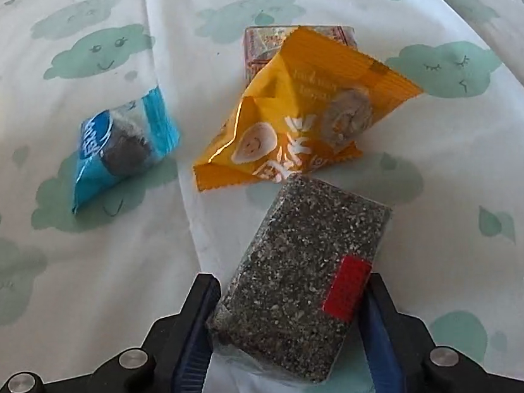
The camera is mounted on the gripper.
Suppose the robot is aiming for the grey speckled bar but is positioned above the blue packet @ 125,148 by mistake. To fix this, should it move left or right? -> Right
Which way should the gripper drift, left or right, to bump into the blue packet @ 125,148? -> Left
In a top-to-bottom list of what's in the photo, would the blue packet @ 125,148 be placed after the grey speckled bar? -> No
